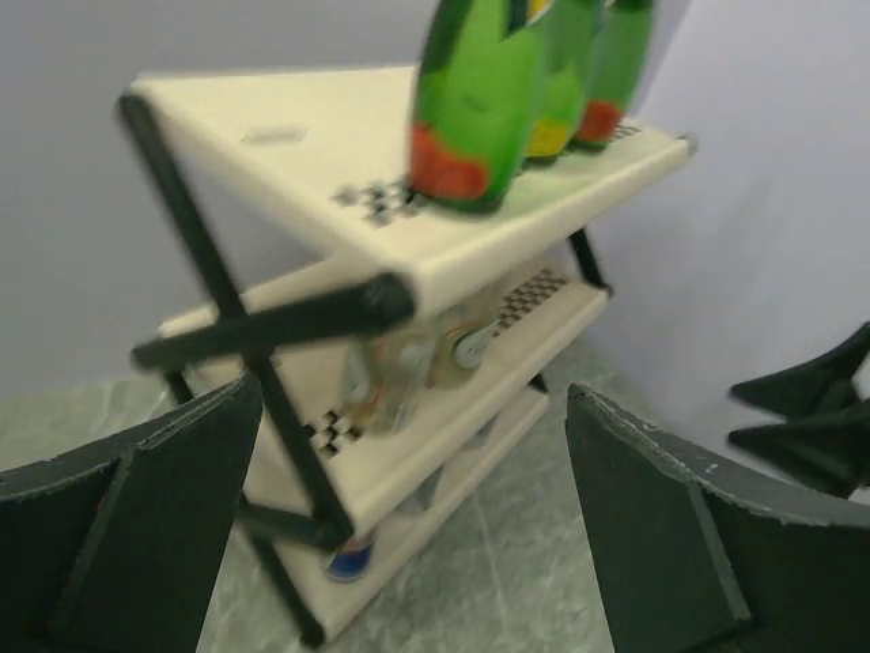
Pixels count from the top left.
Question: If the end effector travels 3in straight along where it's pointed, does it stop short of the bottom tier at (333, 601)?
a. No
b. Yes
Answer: a.

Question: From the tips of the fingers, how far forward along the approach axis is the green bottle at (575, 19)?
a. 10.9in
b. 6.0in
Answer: a.

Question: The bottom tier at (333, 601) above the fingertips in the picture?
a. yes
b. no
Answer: b.

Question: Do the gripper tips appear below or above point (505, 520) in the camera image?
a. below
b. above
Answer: b.

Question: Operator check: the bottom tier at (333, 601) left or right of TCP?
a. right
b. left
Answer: b.

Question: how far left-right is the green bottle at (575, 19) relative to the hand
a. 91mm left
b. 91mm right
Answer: b.

